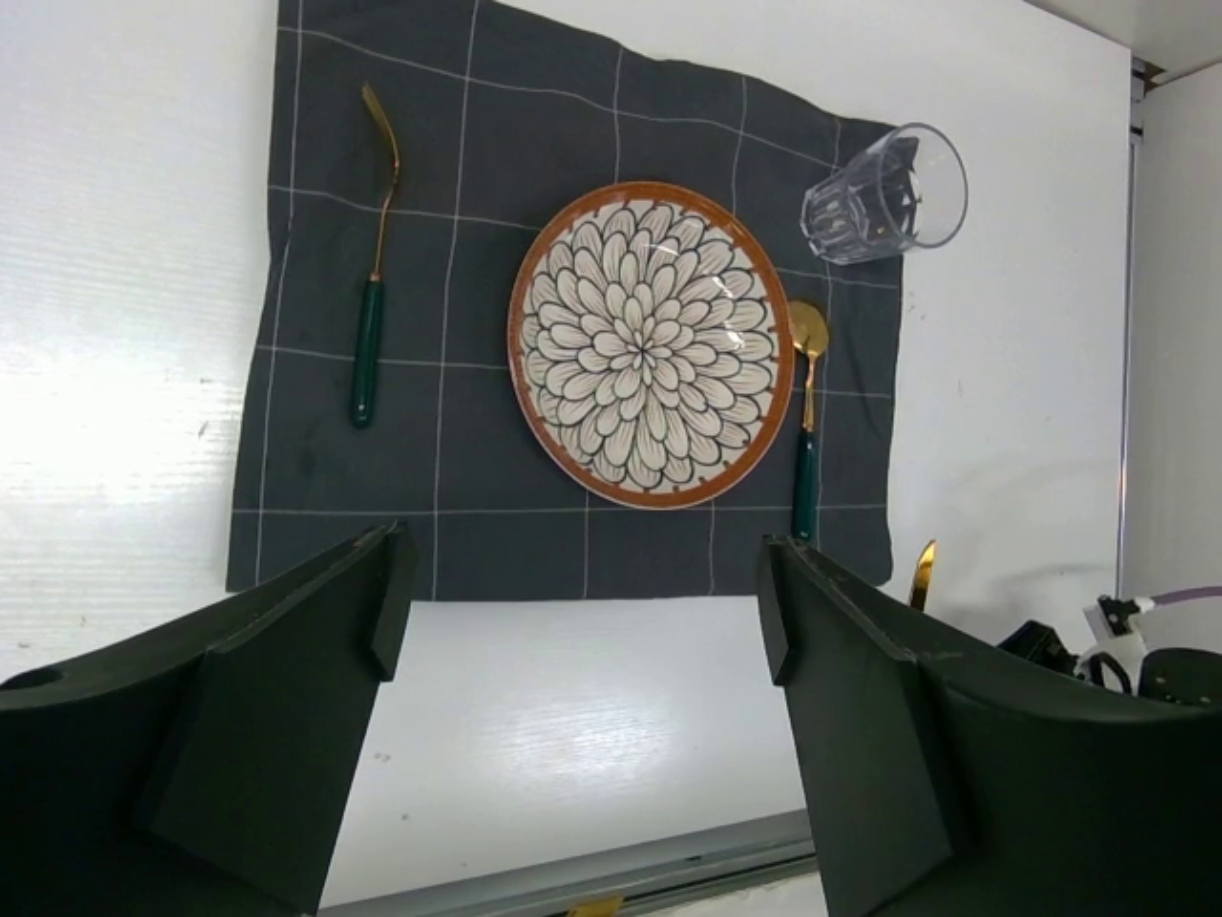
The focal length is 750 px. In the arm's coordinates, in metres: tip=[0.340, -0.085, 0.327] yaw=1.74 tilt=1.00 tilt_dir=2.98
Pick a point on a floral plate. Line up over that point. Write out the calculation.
Floral plate: pixel (652, 344)
Going straight down, the gripper lands at: (359, 510)
Gap right in the picture ~ 0.185 m
Gap up in the picture ~ 0.110 m
Picture right, in the arm's axes = (cos(yaw), sin(yaw)) = (cos(1.74), sin(1.74)) = (-0.168, 0.986)
Picture up, in the arm's axes = (-sin(yaw), cos(yaw)) = (-0.986, -0.168)
Move = gap right * picture right + gap up * picture up = 0.185 * (-0.168, 0.986) + 0.110 * (-0.986, -0.168) = (-0.140, 0.164) m
New position = tip + move = (0.340, -0.085) + (-0.140, 0.164) = (0.200, 0.079) m
Length of the move = sqrt((-0.140)**2 + 0.164**2) = 0.216 m
Lined up to begin with (within 0.02 m)? 0.216 >= 0.02, so no
